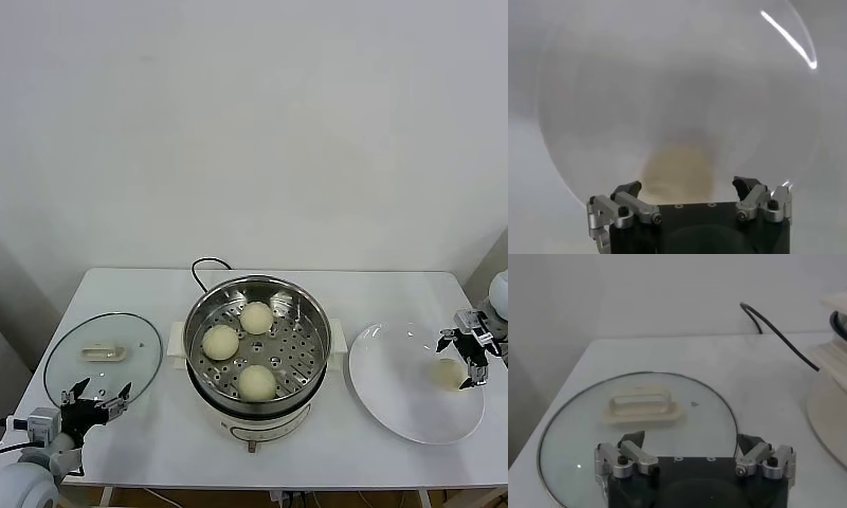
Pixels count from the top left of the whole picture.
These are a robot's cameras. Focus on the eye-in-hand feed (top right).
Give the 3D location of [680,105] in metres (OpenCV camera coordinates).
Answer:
(0.003, -0.024, 0.268)

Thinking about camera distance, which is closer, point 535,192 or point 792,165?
point 535,192

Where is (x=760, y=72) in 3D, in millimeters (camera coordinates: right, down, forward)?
(100, -66, 275)

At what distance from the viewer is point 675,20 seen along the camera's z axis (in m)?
0.26

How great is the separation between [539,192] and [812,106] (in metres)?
0.34

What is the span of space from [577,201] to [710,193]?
0.15 m

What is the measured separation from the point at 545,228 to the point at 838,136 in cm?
37.0

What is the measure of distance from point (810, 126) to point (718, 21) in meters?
0.17

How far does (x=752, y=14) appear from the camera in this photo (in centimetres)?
26.9

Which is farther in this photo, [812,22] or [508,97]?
[812,22]

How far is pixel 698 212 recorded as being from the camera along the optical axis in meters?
0.15

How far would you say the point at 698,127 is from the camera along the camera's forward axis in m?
0.27

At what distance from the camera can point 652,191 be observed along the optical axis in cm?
26.2

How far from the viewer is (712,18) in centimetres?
26.6

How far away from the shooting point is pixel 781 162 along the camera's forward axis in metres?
0.28

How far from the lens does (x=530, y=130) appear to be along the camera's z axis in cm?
24.9
